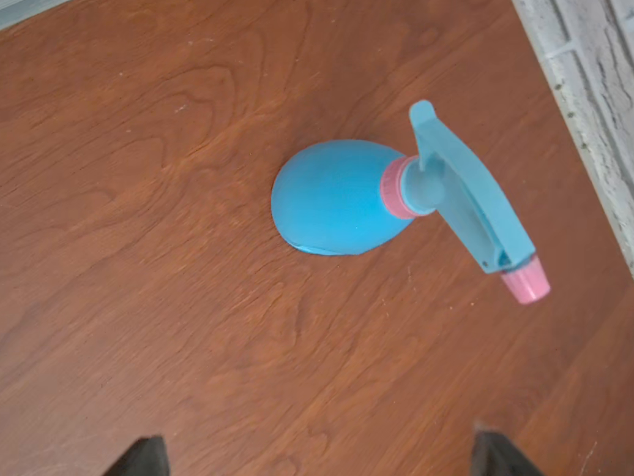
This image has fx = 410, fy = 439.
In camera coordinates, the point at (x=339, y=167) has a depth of 24.4 centimetres.
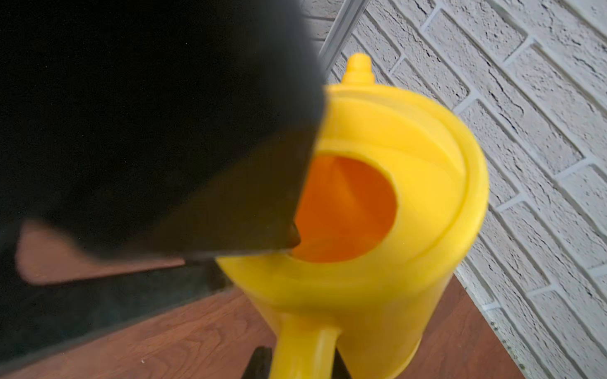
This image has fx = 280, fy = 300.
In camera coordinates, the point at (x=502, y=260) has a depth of 51.1 centimetres.
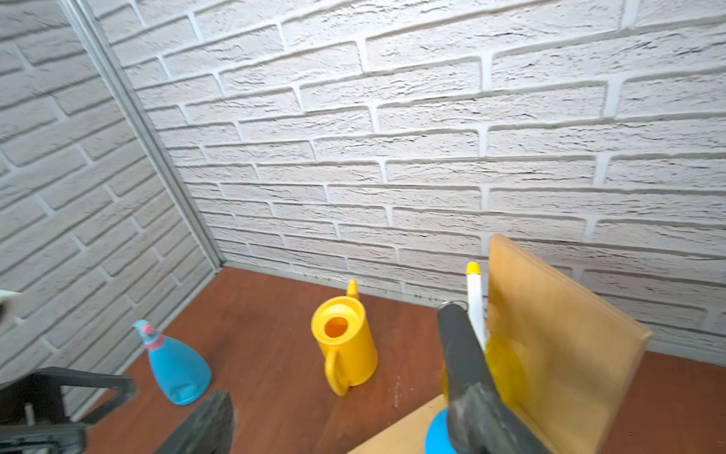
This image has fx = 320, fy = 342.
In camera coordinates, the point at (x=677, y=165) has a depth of 41.6 centimetres.
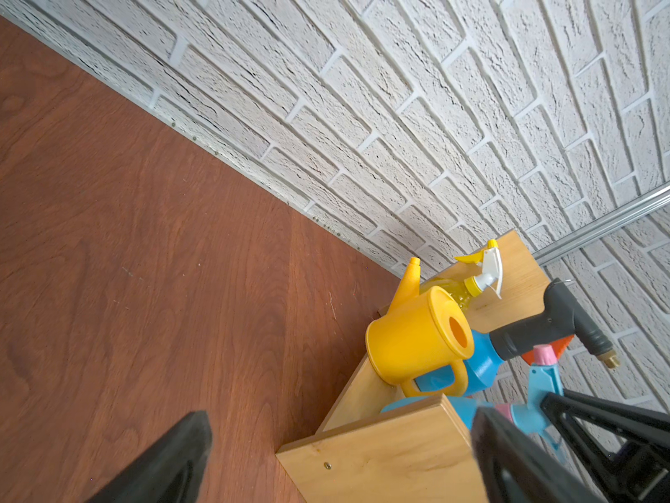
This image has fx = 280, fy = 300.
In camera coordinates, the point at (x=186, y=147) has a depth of 47.5 centimetres.
